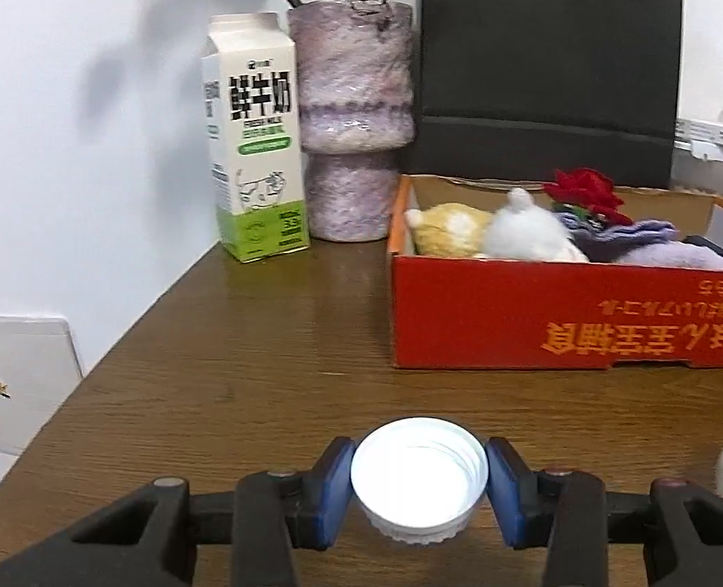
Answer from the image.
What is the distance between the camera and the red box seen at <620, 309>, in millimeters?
270 mm
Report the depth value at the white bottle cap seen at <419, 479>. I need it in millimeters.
132 mm
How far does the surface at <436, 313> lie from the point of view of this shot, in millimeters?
285 mm
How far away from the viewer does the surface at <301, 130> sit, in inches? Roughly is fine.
19 in
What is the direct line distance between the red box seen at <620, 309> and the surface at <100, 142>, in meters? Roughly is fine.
0.67 m
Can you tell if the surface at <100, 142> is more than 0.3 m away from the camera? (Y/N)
Y
